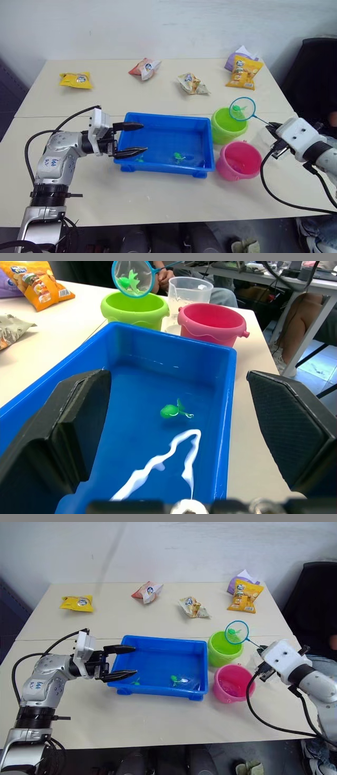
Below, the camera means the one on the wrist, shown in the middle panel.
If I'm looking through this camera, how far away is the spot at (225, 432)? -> It's roughly 7.2 inches from the lens.
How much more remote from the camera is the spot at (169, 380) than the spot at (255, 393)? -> It's 9.3 inches deeper.
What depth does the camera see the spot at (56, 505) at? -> 2.5 inches, roughly.
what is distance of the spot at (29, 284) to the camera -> That's 20.0 inches.
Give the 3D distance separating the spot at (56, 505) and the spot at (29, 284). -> I'd say 24.1 inches.
